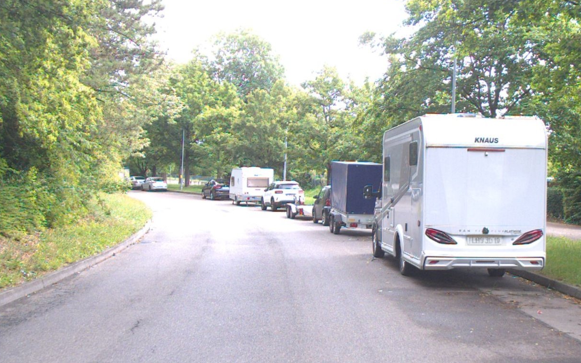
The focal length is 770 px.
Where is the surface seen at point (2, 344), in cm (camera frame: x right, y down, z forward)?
(-293, 159, 801)

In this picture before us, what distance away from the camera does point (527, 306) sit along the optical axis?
1071 cm

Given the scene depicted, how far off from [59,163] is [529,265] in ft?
45.7

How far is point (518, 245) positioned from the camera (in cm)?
1270

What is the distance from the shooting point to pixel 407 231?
1441 centimetres

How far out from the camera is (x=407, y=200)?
45.9 feet

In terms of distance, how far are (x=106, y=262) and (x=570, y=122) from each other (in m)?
13.8

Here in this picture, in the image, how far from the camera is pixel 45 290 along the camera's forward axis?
12342 millimetres

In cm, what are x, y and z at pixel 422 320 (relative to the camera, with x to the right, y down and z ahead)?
(160, 161, 922)

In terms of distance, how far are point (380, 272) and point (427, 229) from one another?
2.35m

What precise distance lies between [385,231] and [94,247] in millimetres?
6567

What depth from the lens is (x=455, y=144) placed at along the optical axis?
1267cm

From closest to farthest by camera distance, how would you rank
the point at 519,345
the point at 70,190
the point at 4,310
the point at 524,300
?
the point at 519,345 < the point at 4,310 < the point at 524,300 < the point at 70,190

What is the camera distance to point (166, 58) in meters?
27.1

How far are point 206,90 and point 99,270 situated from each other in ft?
219

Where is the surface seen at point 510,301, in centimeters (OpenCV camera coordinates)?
(323, 168, 1116)

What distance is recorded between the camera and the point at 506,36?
75.8 ft

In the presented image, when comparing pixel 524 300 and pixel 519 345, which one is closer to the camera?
pixel 519 345

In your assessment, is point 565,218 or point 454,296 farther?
point 565,218

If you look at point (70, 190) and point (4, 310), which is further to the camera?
point (70, 190)

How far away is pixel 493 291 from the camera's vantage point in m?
12.2

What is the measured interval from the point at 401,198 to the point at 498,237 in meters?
2.48

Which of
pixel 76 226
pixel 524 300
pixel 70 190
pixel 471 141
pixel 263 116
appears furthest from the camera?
pixel 263 116
